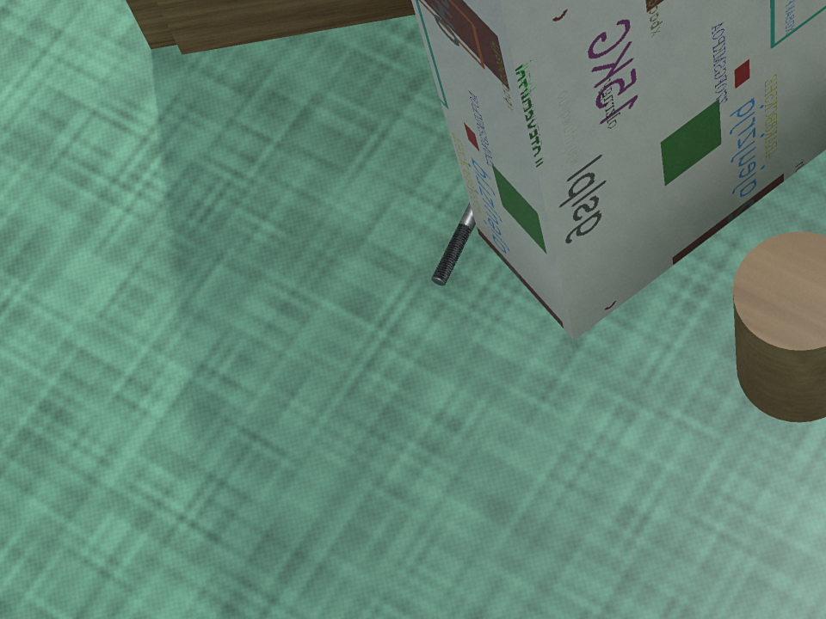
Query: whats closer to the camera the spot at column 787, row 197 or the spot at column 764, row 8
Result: The spot at column 764, row 8.
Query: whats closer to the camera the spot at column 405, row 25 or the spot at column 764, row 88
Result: The spot at column 764, row 88.
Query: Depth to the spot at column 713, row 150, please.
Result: Approximately 46.7 centimeters.
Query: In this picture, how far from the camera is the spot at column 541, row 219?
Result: Approximately 44.5 centimeters.
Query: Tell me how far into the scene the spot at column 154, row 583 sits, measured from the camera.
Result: Approximately 48.8 centimeters.
